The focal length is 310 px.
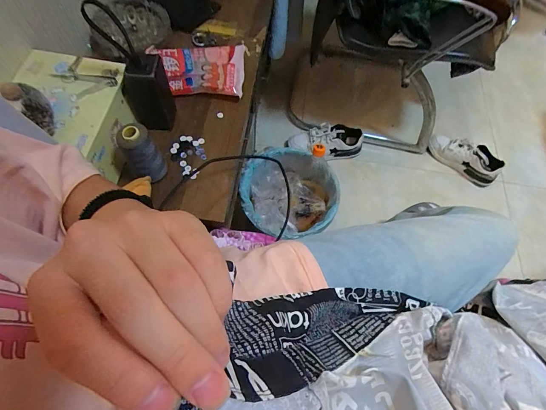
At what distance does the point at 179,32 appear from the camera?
2.120ft

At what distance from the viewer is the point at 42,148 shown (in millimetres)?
323

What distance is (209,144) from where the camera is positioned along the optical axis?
0.566 m

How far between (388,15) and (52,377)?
97.0 cm

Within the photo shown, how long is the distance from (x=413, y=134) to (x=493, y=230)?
0.879m

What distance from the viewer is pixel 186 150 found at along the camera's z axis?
0.556 meters

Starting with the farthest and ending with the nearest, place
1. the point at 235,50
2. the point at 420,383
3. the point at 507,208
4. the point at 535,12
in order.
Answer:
1. the point at 535,12
2. the point at 507,208
3. the point at 235,50
4. the point at 420,383

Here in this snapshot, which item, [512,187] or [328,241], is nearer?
[328,241]

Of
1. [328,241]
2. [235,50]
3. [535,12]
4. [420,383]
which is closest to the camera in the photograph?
[420,383]

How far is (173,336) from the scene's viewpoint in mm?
117

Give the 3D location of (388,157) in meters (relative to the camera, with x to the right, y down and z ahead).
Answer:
(0.447, -0.185, 1.182)

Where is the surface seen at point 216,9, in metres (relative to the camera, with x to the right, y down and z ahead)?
(-0.130, -0.452, 0.707)

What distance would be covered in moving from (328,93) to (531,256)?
3.444ft

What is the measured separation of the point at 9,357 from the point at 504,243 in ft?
2.027

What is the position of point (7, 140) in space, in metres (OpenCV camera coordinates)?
(-0.254, -0.061, 0.292)

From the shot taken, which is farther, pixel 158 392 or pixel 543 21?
pixel 543 21

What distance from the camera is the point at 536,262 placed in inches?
39.77

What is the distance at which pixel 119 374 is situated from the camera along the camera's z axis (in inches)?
4.31

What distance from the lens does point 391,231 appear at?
45.2 cm

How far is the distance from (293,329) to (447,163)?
111.0 centimetres

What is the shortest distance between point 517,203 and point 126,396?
1.405 m

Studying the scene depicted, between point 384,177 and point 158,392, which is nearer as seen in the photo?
point 158,392

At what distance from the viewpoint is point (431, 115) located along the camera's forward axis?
40.47 inches
